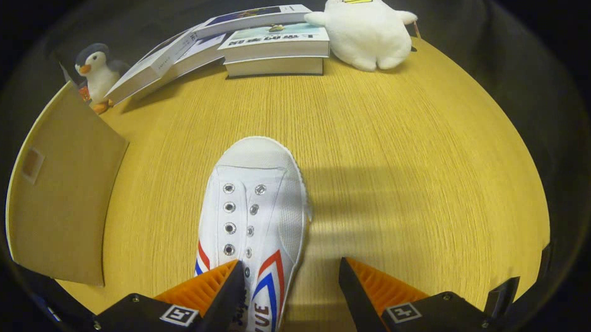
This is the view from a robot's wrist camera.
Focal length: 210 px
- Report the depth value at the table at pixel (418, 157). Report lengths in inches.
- approximately 8.0 in
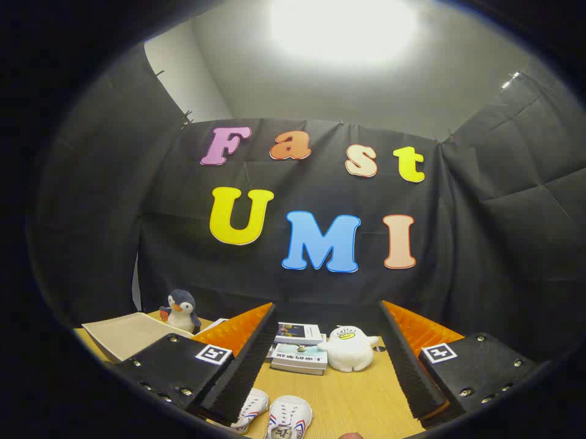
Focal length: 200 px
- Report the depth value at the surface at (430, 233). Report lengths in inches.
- approximately 35.5 in
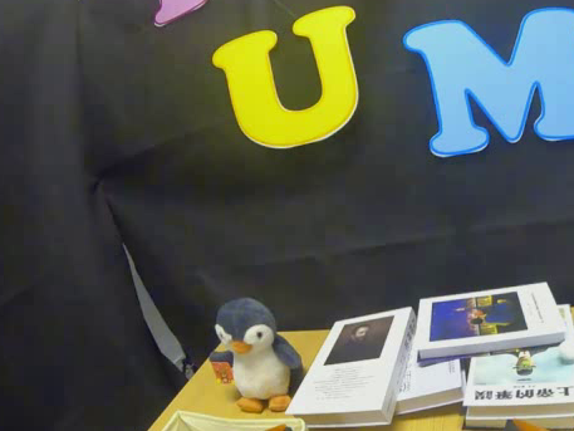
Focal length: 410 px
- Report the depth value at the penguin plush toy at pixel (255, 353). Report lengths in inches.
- approximately 26.0 in
